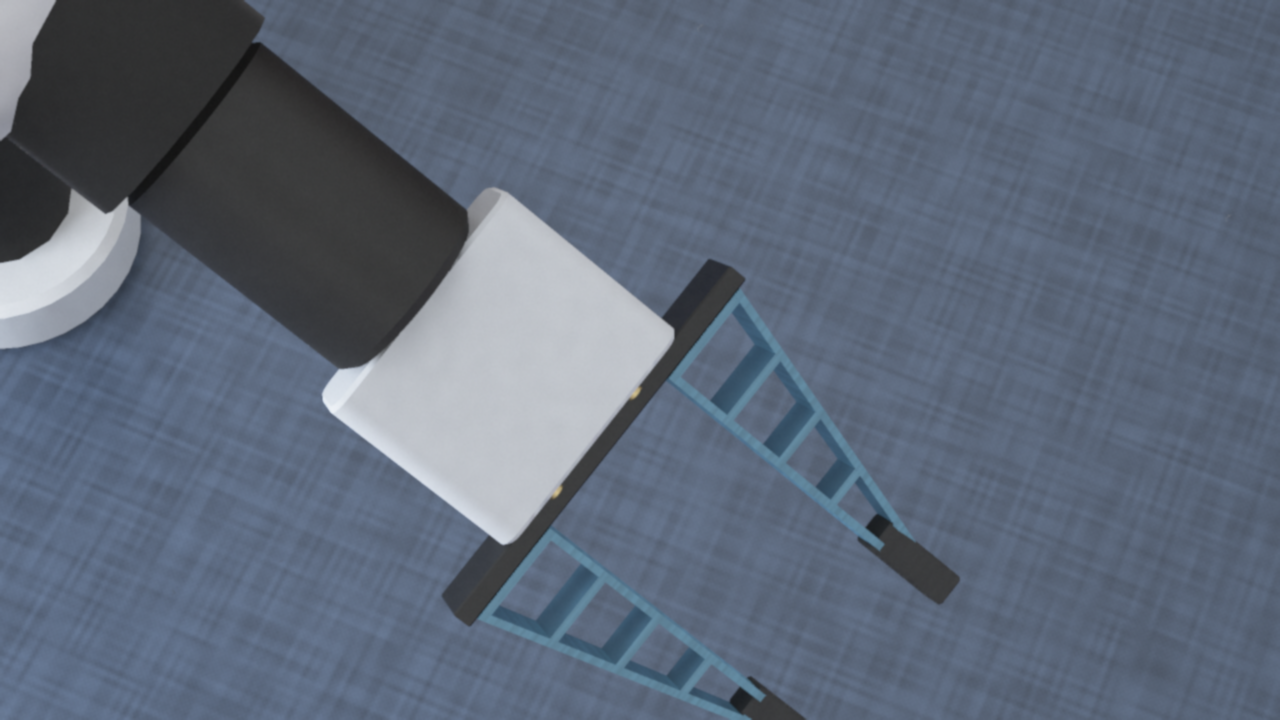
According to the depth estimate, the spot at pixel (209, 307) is 106 cm from the camera.
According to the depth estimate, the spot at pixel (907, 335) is 105 cm from the camera.
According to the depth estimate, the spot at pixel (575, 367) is 66 cm from the camera.
